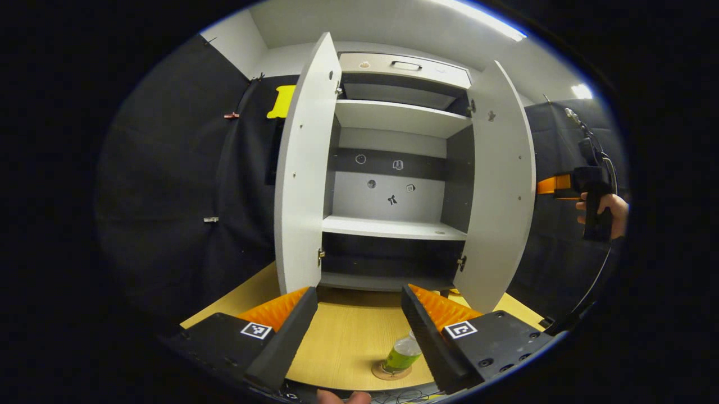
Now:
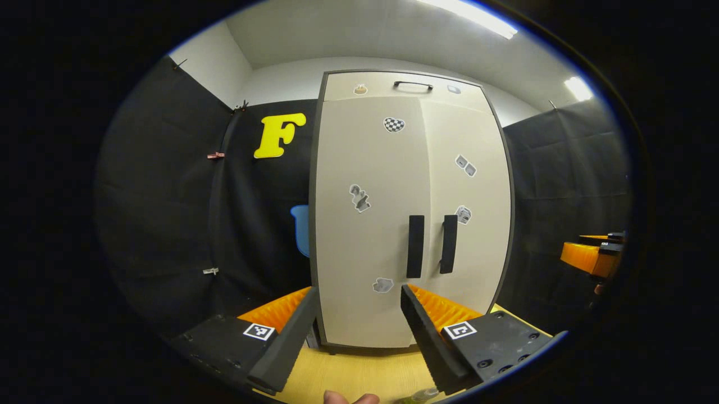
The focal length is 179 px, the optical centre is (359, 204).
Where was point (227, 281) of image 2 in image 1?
[225, 231]
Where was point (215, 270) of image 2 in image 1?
[216, 219]
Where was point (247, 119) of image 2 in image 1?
[263, 87]
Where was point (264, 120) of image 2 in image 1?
[278, 88]
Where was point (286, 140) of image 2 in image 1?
hidden
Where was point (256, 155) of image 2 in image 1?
[269, 115]
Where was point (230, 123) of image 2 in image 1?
[246, 90]
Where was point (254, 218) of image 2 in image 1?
[260, 172]
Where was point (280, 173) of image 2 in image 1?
hidden
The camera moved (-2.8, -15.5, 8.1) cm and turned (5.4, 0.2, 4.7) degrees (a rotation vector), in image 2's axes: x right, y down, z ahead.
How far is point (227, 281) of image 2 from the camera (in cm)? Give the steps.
In image 1: (225, 231)
Lens distortion: too large to triangulate
Depth ≈ 70.5 cm
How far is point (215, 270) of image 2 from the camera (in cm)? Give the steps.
In image 1: (216, 219)
Lens distortion: too large to triangulate
Depth ≈ 66.4 cm
